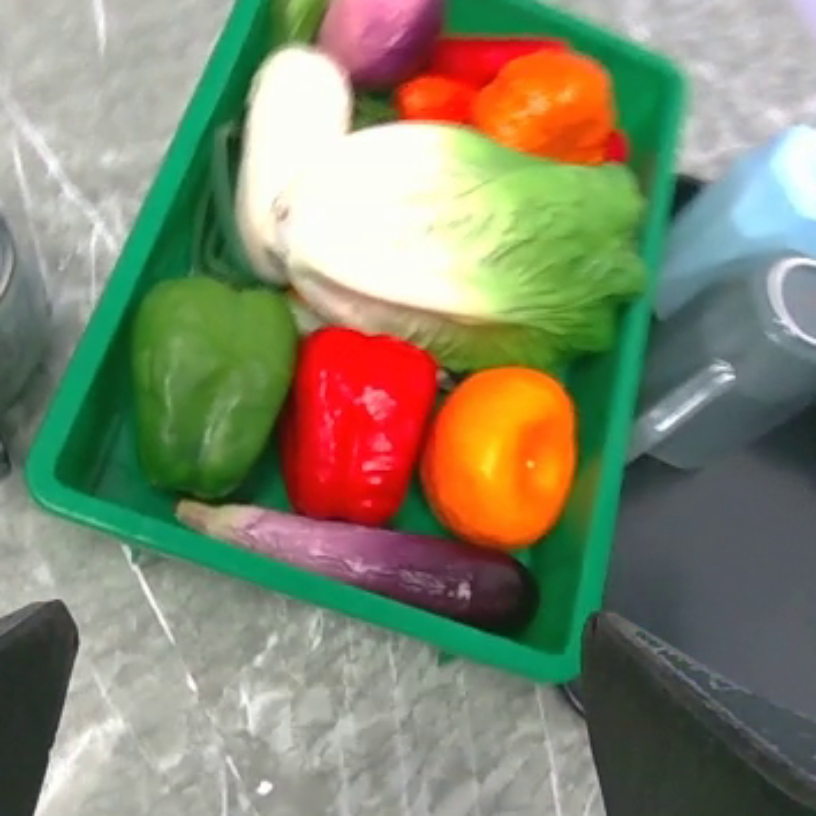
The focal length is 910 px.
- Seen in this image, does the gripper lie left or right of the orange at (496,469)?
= left
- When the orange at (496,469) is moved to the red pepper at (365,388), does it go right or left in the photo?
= left
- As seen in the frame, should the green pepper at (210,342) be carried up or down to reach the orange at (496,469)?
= down
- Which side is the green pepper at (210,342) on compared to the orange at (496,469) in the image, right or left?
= left
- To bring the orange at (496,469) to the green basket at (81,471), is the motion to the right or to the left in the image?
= left
